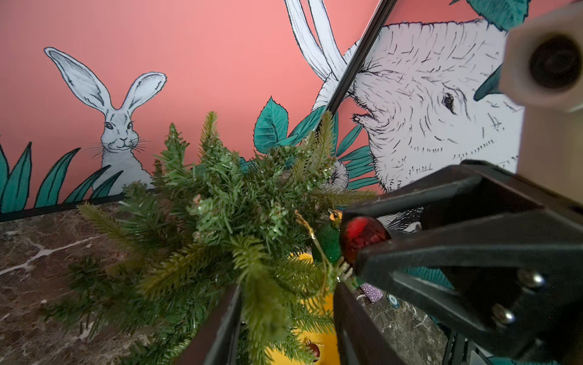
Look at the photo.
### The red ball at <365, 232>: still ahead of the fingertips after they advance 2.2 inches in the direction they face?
No

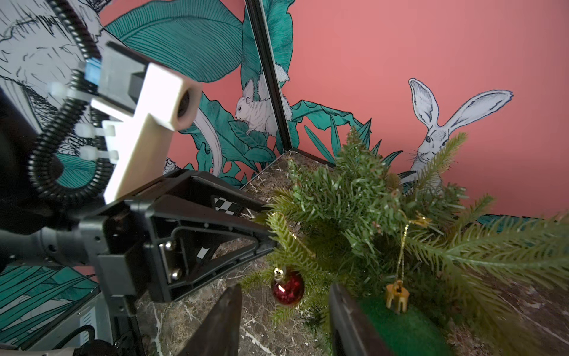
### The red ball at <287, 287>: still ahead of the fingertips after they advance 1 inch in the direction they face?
Yes

